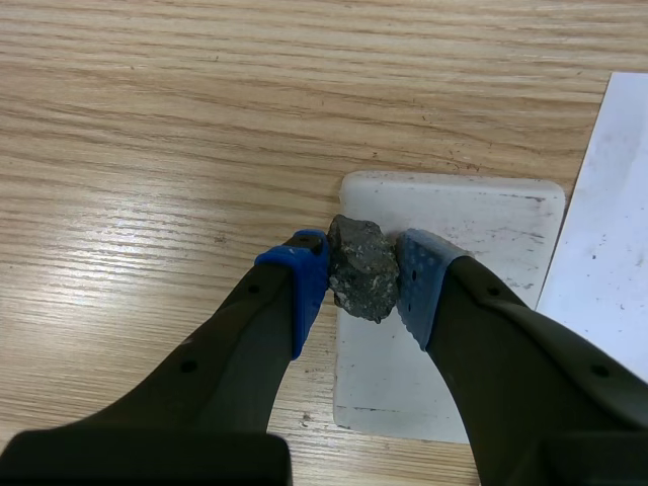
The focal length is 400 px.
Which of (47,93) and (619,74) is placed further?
(47,93)

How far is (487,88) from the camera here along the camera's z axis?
0.110 metres

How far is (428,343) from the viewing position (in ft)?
0.411

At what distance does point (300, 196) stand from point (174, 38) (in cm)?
5.8

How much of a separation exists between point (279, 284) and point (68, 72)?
3.72 inches

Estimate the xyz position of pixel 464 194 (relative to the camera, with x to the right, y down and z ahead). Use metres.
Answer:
(0.039, -0.016, 0.113)

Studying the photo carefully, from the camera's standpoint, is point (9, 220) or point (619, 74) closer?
point (619, 74)

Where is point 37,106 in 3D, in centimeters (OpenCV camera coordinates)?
(-9.3, -4.6, 12.7)

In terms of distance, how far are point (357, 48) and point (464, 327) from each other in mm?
81

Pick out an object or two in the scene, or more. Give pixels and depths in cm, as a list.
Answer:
- streak plate (486, 209): 11.4 cm
- mineral (361, 262): 12.8 cm

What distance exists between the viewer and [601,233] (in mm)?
123

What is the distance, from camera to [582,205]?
0.393ft

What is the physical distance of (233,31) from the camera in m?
0.111

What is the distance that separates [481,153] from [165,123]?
97 mm

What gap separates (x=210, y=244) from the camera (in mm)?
141

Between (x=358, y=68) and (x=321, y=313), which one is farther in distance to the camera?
(x=321, y=313)

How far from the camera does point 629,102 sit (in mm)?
107

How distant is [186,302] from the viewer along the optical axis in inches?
6.01
